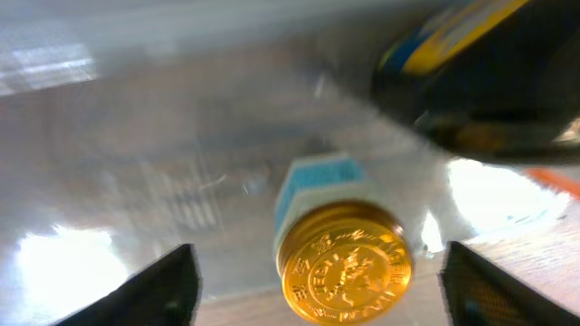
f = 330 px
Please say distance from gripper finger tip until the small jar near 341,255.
0.8 cm
